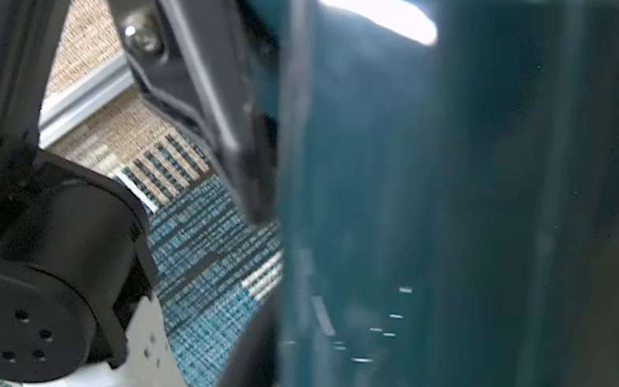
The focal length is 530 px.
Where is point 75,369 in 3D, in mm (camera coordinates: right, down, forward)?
(-105, 76, 275)

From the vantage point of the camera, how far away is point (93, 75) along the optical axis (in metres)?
0.62

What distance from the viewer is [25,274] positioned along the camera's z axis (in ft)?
0.85

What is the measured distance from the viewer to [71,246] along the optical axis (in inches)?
10.77

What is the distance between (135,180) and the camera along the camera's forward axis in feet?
2.26

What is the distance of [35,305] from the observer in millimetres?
259

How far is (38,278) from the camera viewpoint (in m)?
0.26

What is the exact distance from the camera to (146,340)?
1.049 feet

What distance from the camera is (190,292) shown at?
0.75 m

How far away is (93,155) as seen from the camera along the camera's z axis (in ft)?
2.19

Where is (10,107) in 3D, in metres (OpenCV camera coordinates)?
(-0.114, -0.032, 0.236)
